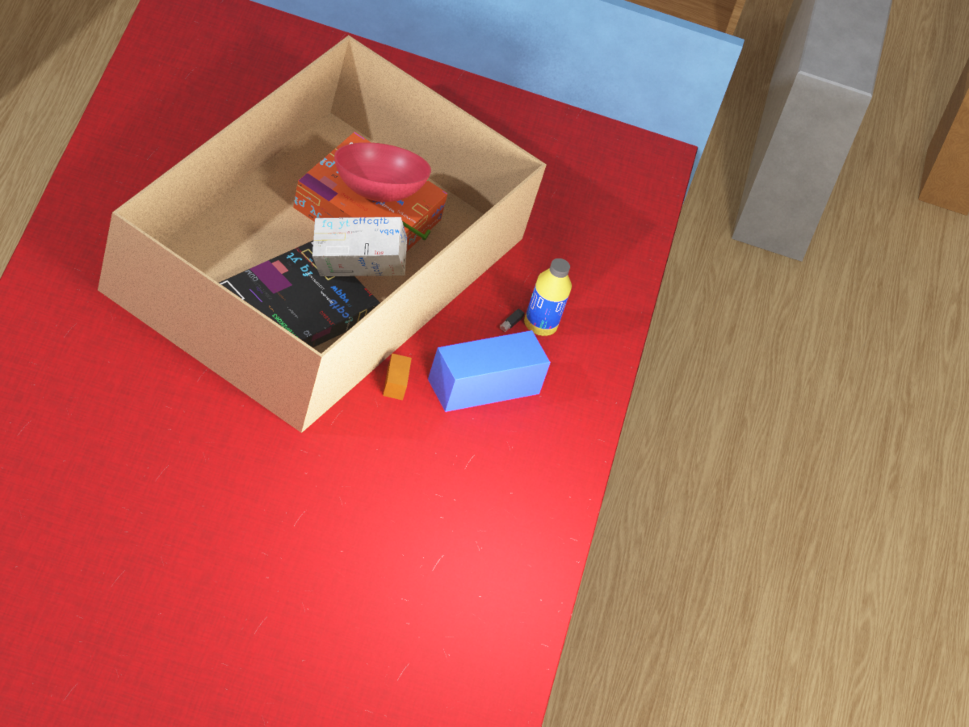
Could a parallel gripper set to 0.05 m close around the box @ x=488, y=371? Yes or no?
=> no
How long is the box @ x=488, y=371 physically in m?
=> From one end to the other, the box @ x=488, y=371 is roughly 0.19 m.
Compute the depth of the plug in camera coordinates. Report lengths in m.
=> The estimated depth of the plug from the camera is 4.81 m.
